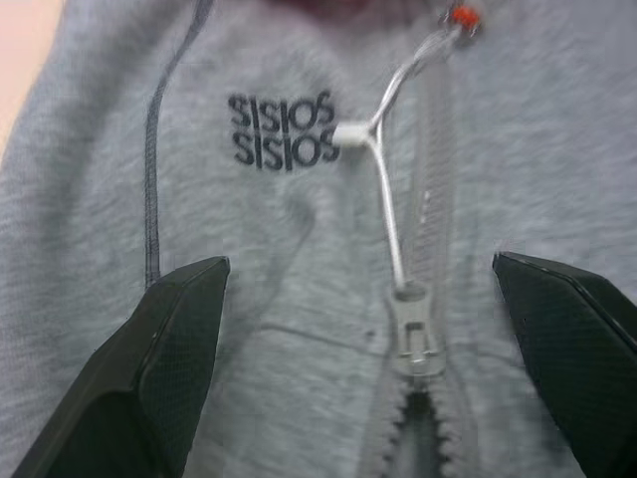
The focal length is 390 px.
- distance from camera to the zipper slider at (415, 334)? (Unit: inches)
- 3.8 inches
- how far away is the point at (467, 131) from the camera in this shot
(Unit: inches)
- 5.0 inches
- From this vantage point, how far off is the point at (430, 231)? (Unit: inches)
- 4.4 inches
